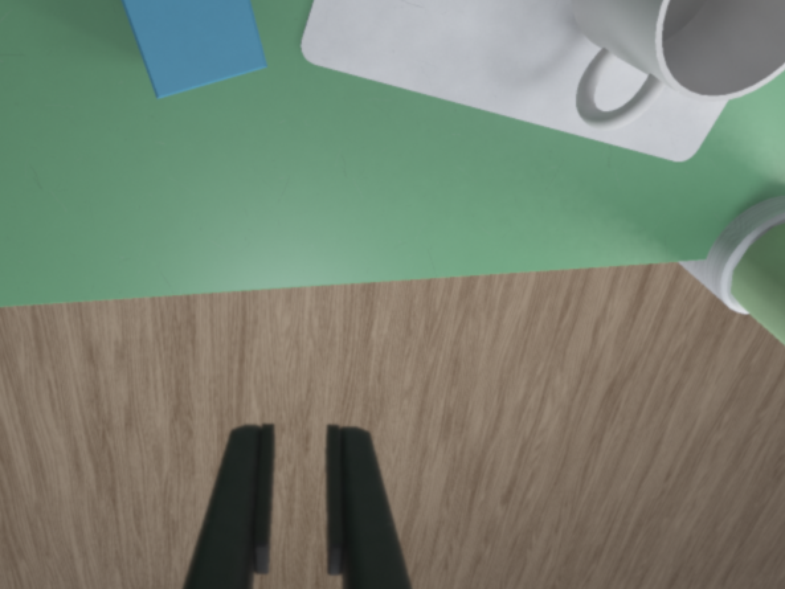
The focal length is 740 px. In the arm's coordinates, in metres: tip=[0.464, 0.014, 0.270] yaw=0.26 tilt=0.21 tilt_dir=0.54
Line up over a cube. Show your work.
Cube: at (191, 24)
Where the gripper would land: (196, 29)
Error right in the picture ≈ -0.003 m
Error up in the picture ≈ 0.002 m
Picture right, in the arm's axes = (cos(yaw), sin(yaw)) = (cos(0.26), sin(0.26)) = (0.966, 0.257)
Picture up, in the arm's axes = (-sin(yaw), cos(yaw)) = (-0.257, 0.966)
Move = error right × picture right + error up × picture up = -0.003 × (0.966, 0.257) + 0.002 × (-0.257, 0.966) = (-0.003, 0.001) m
Goal = tip + move = (0.464, 0.014) + (-0.003, 0.001) = (0.461, 0.015) m
Distance to move = √((-0.003)² + 0.001²) = 0.003 m
Lined up to begin with (within 0.02 m)? 0.003 < 0.02, so yes
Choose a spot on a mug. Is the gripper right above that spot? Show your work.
Mug: at (702, 28)
Where the gripper would land: (196, 29)
Error right in the picture ≈ 0.285 m
Error up in the picture ≈ -0.018 m
Picture right, in the arm's axes = (cos(yaw), sin(yaw)) = (cos(0.26), sin(0.26)) = (0.966, 0.257)
Picture up, in the arm's axes = (-sin(yaw), cos(yaw)) = (-0.257, 0.966)
Move = error right × picture right + error up × picture up = 0.285 × (0.966, 0.257) + (-0.018) × (-0.257, 0.966) = (0.280, 0.056) m
Goal = tip + move = (0.464, 0.014) + (0.280, 0.056) = (0.744, 0.070) m
Distance to move = √(0.280² + 0.056²) = 0.286 m
Lined up (within 0.02 m)? 0.286 ≥ 0.02, so no
